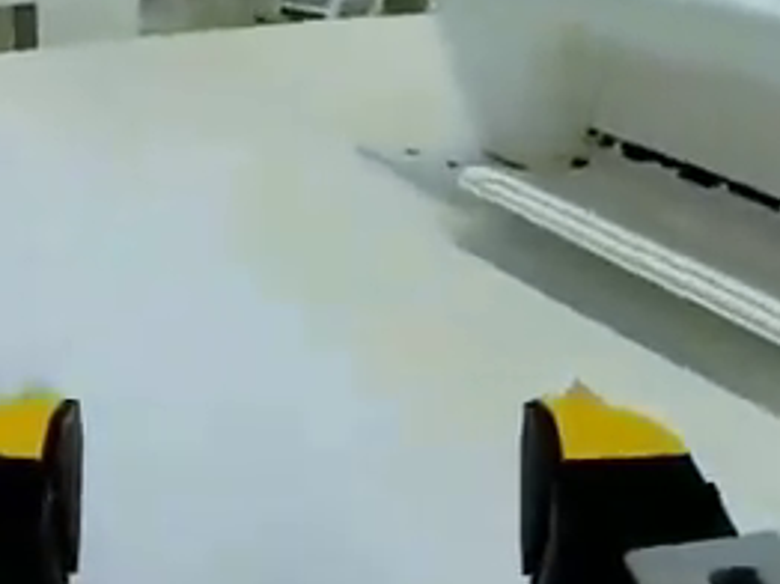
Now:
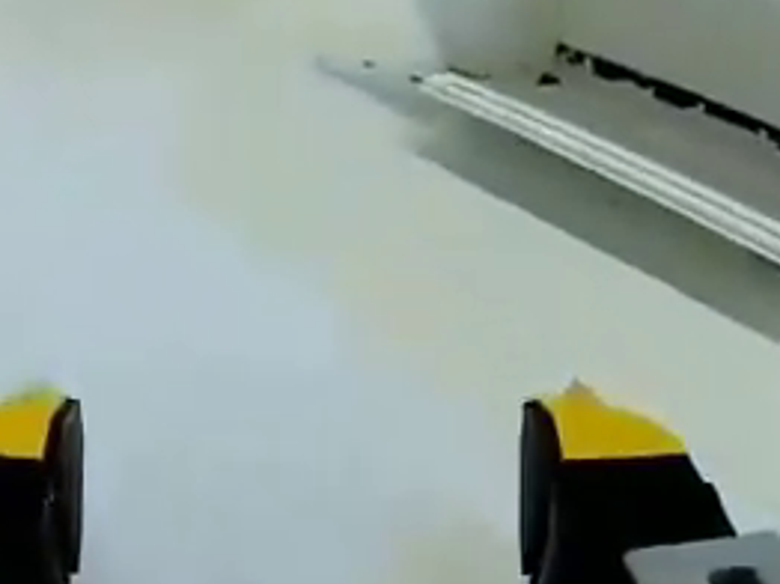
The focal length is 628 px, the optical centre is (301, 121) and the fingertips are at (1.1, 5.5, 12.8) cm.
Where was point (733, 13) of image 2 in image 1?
[749, 100]
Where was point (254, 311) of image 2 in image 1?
[295, 392]
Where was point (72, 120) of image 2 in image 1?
[126, 205]
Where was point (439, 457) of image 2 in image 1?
[452, 520]
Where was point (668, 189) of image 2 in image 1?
[684, 277]
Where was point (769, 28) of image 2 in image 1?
out of view
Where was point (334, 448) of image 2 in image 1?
[359, 510]
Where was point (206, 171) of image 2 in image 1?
[253, 259]
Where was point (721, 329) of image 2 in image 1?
[731, 404]
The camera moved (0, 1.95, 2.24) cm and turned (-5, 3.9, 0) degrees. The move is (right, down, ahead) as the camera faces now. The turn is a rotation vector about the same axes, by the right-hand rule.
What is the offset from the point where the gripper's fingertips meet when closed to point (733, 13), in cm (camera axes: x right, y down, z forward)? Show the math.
Same point in image 1: (749, 100)
Lens distortion: too large to triangulate
Depth by eye ≈ 25.6 cm
Right of the camera ≈ 21.6 cm
Down from the camera ≈ -5.4 cm
From the fingertips = (right, down, depth) - fingertips = (21.6, -5.4, 25.6) - (1.1, 5.5, 12.8) = (20.5, -10.9, 12.8) cm
Between the fingers? no
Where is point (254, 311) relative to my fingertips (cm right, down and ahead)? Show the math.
Same point in image 1: (295, 392)
Lens distortion: too large to triangulate
Depth by eye ≈ 19.4 cm
Right of the camera ≈ -1.5 cm
Down from the camera ≈ 6.1 cm
From the fingertips = (right, down, depth) - fingertips = (-1.5, 6.1, 19.4) - (1.1, 5.5, 12.8) = (-2.6, 0.6, 6.6) cm
Between the fingers? no
